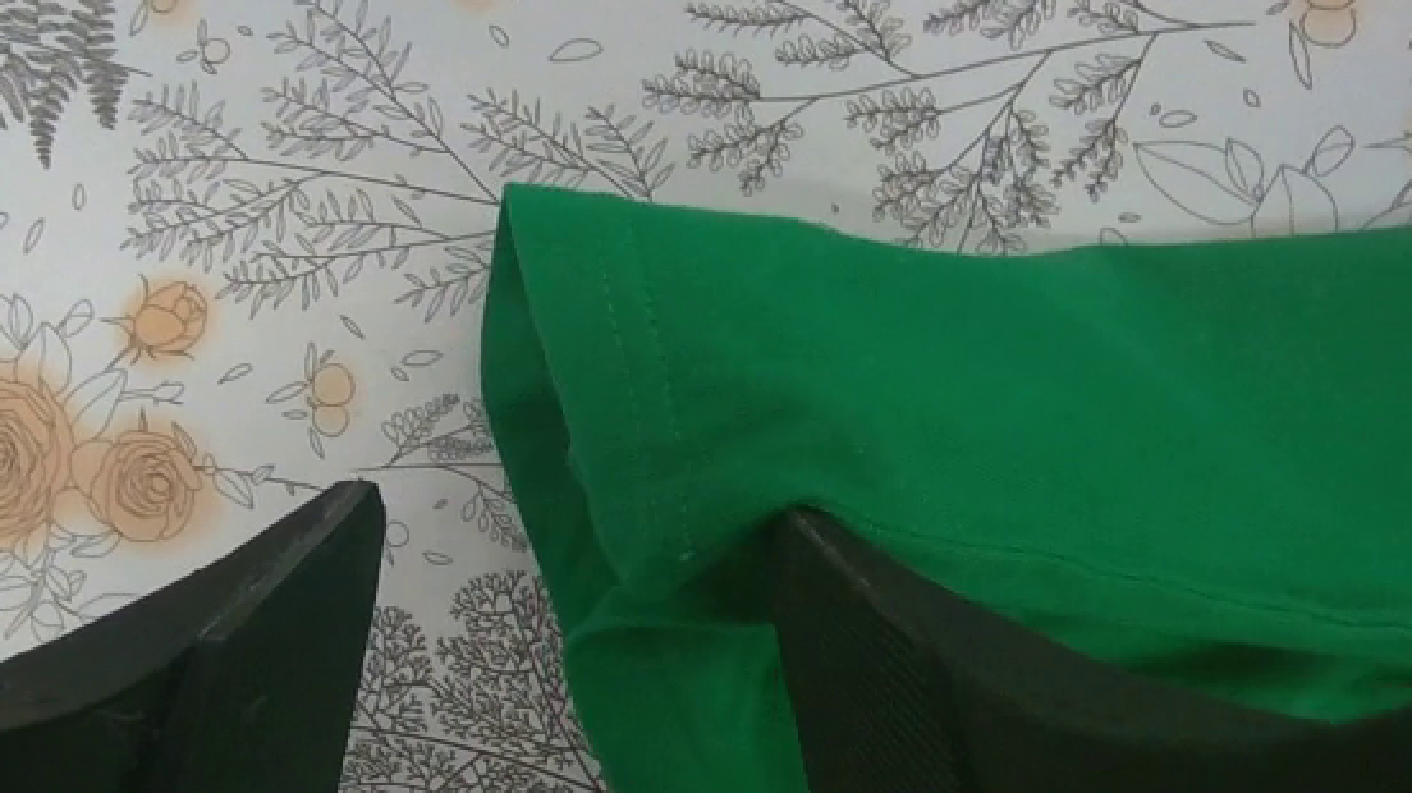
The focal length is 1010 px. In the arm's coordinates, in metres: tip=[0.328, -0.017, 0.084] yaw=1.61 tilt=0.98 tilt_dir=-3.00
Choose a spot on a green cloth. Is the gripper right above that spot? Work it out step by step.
Green cloth: pixel (1137, 446)
Going straight down, the gripper lands at: (578, 509)
Offset right in the image ≈ 0.097 m
Offset up in the image ≈ 0.011 m
Image right, in the arm's axes = (cos(yaw), sin(yaw)) = (cos(1.61), sin(1.61)) = (-0.039, 0.999)
Image up, in the arm's axes = (-sin(yaw), cos(yaw)) = (-0.999, -0.039)
Move = offset right × image right + offset up × image up = 0.097 × (-0.039, 0.999) + 0.011 × (-0.999, -0.039) = (-0.015, 0.096) m
New position = tip + move = (0.328, -0.017) + (-0.015, 0.096) = (0.313, 0.079) m
Distance to move = √((-0.015)² + 0.096²) = 0.097 m
Lined up (within 0.02 m)? 0.097 ≥ 0.02, so no
